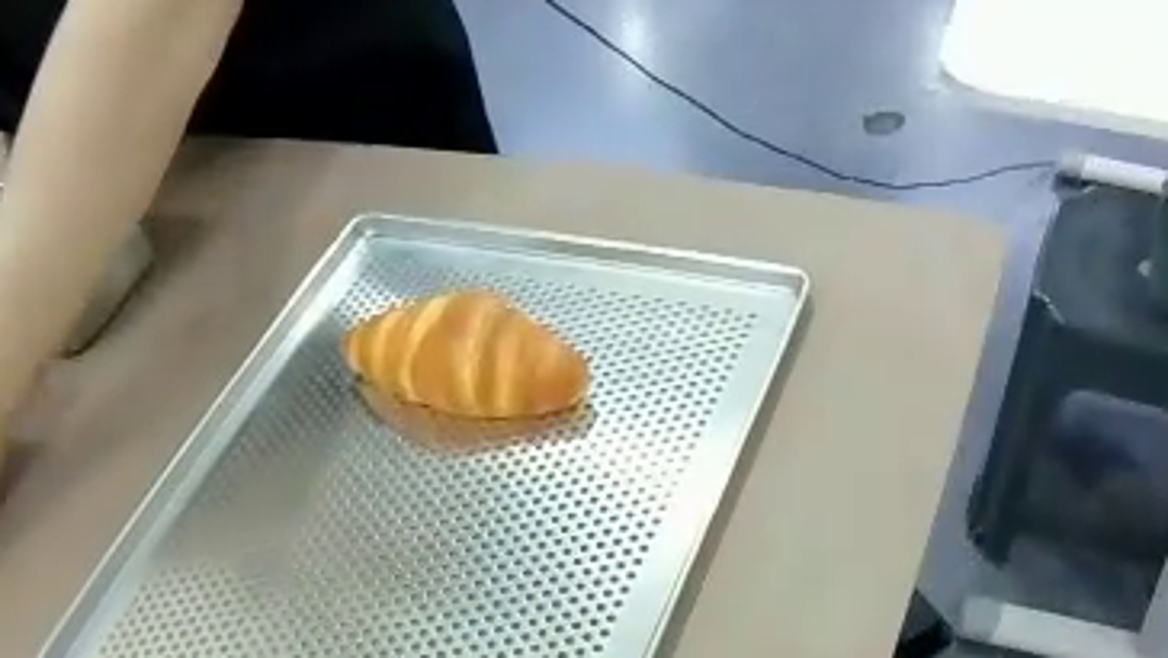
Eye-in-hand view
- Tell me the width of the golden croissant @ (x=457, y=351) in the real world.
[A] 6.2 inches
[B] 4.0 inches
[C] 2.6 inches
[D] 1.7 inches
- C
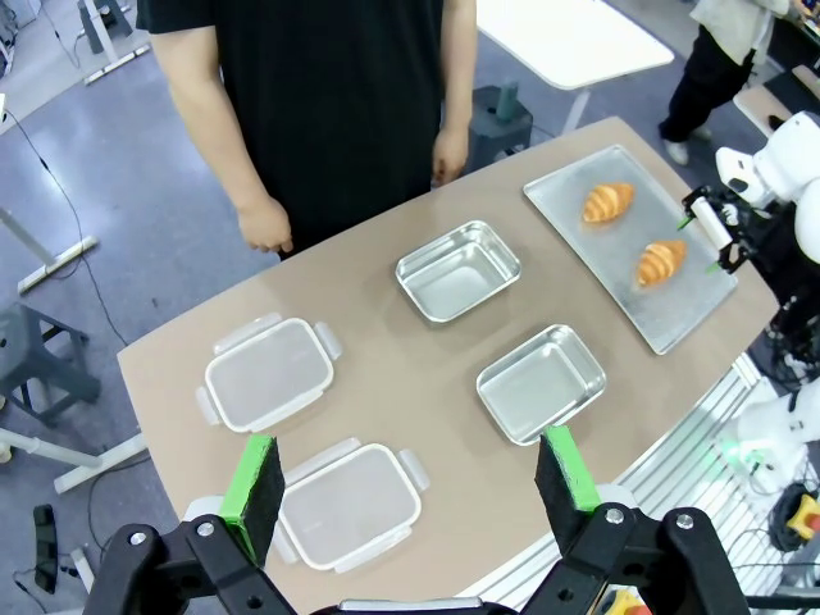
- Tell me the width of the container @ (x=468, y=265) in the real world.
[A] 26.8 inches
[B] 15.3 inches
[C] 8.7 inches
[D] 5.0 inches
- D
